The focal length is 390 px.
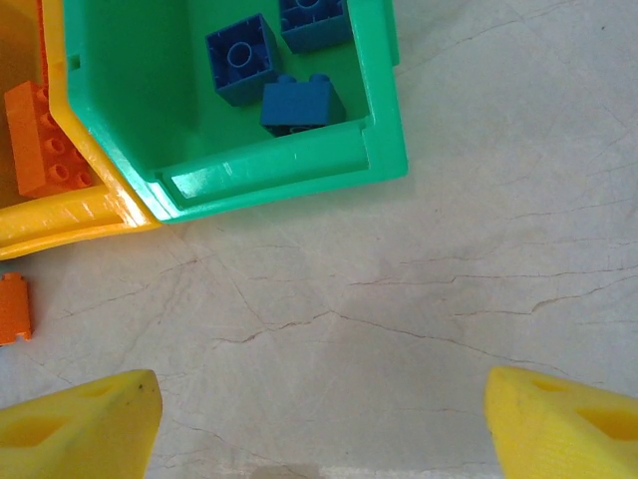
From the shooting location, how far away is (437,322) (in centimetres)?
17.9

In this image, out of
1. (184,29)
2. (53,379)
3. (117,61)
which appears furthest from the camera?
(53,379)

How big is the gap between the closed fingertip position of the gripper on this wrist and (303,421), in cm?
11.6

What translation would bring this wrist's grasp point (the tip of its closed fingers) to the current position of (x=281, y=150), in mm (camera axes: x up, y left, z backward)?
(72, 15, -67)

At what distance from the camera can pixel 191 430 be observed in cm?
21.3

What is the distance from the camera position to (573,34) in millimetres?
171

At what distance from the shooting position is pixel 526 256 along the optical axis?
0.170 meters

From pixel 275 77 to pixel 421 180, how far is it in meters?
0.087

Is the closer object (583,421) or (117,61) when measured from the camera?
(583,421)

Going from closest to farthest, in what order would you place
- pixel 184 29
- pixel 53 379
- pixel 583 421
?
pixel 583 421
pixel 184 29
pixel 53 379

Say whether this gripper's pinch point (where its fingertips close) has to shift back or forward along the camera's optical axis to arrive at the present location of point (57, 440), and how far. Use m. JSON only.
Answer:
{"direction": "back", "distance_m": 0.031}

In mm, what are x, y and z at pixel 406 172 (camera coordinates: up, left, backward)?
(28, -38, -160)

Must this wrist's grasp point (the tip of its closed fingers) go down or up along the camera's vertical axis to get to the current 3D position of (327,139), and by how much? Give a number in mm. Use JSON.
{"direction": "up", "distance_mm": 75}

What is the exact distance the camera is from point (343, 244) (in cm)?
19.5

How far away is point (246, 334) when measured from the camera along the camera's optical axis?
0.682 ft

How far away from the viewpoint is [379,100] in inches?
5.44

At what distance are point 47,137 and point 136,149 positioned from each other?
0.094 m

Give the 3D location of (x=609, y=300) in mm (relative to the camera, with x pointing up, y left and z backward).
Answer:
(-25, -122, -160)

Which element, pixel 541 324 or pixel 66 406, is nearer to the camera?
pixel 66 406

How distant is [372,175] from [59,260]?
0.698 ft

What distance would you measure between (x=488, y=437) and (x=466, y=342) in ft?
0.135

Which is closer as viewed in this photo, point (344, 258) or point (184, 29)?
point (344, 258)

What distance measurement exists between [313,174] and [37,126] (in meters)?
0.167

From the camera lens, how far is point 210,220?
219 mm

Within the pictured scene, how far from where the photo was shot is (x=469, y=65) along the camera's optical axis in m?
0.183

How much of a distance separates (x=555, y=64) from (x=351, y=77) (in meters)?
0.092

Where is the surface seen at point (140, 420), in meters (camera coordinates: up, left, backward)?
(-0.039, 0.038, -0.084)
